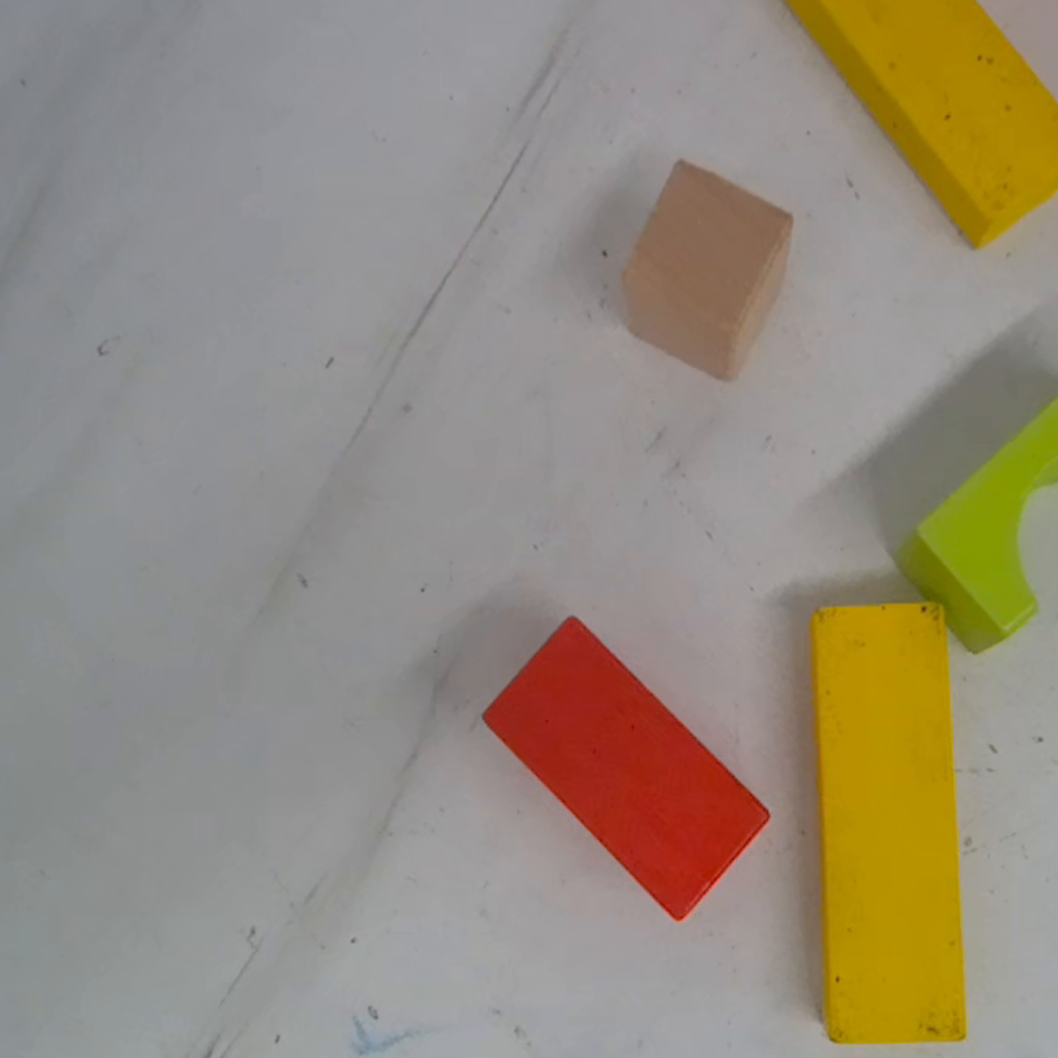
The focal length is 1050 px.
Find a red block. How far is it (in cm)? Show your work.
Position in the image: (627, 768)
Edges: (525, 667), (725, 869)
Apparent size = √((725 − 525)² + (869 − 667)²) = 284 px
Actual size ≈ 5.8 cm
Distance from the camera = focal length × actual size / apparent size = 1050 × 5.8 / 284 = 21.4 cm
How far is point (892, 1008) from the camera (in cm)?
22.9
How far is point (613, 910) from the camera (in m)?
0.248
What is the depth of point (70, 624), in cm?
26.1
